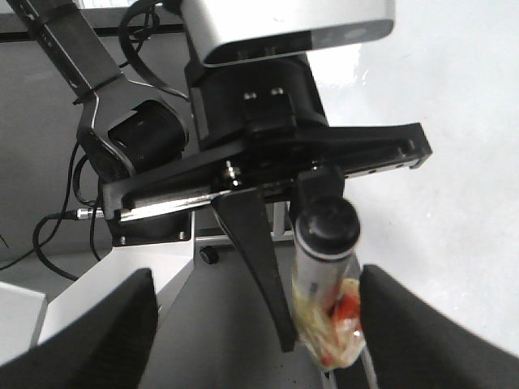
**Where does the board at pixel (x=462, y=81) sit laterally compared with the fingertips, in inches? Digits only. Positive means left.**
-7.2

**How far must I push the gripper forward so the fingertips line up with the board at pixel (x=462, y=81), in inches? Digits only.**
10.6

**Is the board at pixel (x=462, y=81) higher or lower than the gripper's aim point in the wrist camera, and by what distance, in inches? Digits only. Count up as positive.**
1.3

